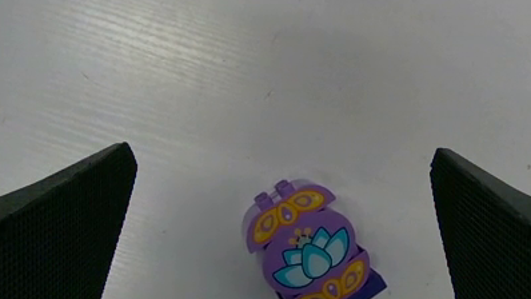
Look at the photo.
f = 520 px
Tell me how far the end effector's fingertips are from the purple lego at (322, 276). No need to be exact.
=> Roughly 0.20m.
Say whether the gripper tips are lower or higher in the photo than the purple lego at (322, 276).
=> Higher.
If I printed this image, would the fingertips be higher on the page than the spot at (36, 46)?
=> No.
